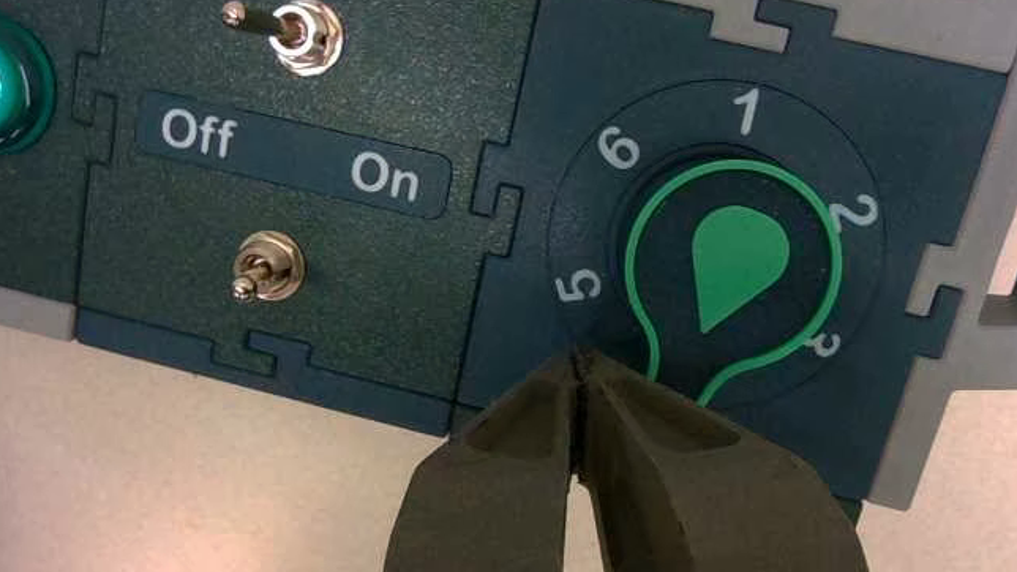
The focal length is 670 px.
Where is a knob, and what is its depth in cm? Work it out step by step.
Position in the image: (739, 267)
Edges: (629, 301), (840, 246)
Size in pixels = √((840 − 629)² + (301 − 246)²) = 218 px
Actual size ≈ 4.1 cm
Depth = focal length × actual size ÷ size in pixels = 670 × 4.1 ÷ 218 = 12.6 cm
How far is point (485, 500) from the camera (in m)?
0.076
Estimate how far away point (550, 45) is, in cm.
14.7
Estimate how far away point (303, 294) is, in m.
0.162
